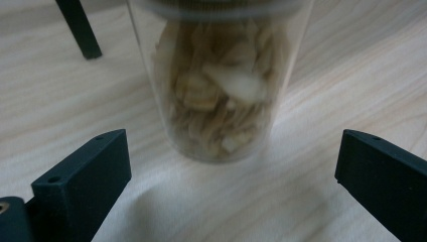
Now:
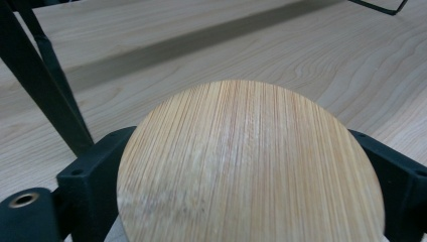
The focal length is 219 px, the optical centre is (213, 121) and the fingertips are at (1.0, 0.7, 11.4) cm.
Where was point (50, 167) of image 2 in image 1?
[58, 66]
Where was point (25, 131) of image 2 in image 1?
[35, 41]
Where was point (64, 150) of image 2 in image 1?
[72, 53]
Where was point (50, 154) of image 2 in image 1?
[58, 57]
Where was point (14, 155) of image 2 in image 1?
[26, 56]
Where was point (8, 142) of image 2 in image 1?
[20, 48]
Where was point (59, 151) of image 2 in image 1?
[67, 54]
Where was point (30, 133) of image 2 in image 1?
[40, 42]
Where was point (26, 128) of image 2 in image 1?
[36, 39]
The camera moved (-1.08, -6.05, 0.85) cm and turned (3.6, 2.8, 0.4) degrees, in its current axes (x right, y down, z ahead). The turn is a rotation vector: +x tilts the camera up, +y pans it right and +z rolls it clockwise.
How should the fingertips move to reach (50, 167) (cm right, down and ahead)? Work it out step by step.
Same point in image 1: (58, 66)
Lens distortion: small
Corrected for the turn = (58, 66) rotated by (-3.6, -2.8, -0.4) degrees = (43, 80)
Parallax in y = 80 - 167 = -87 px
Pixels from centre = 80 - 121 = -41 px
Depth = (focal length · move down - pixels from centre · move ahead) / parallax = (219 · (-6.05) - (-41) · 0.85) / (-87) = (-1324.95 - (-34.85)) / (-87) = -1290.1 / (-87) = 14.8 cm
Right of the camera = (x - centre x) · depth / focal length = (50 - 213) · 14.8 / 219 = -11.0 cm
Down from the camera = (y - centre y) · depth / focal length = (167 - 121) · 14.8 / 219 = 3.1 cm
From the fingertips = (right, down, depth) - fingertips = (-11.0, 3.1, 14.8) - (1.0, 0.7, 11.4) = (-12.0, 2.4, 3.4) cm
Between the fingers? no
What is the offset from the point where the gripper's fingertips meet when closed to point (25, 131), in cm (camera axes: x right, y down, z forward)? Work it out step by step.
Same point in image 1: (35, 41)
Lens distortion: small
Corrected for the turn = (35, 41) rotated by (-3.6, -2.8, -0.4) degrees = (20, 55)
Parallax in y = 55 - 131 = -76 px
Pixels from centre = 55 - 121 = -66 px
Depth = (focal length · move down - pixels from centre · move ahead) / parallax = (219 · (-6.05) - (-66) · 0.85) / (-76) = (-1324.95 - (-56.1)) / (-76) = -1268.85 / (-76) = 16.7 cm
Right of the camera ≈ -14.5 cm
Down from the camera ≈ 0.8 cm
From the fingertips = (right, down, depth) - fingertips = (-14.5, 0.8, 16.7) - (1.0, 0.7, 11.4) = (-15.5, 0.1, 5.3) cm
Between the fingers? no
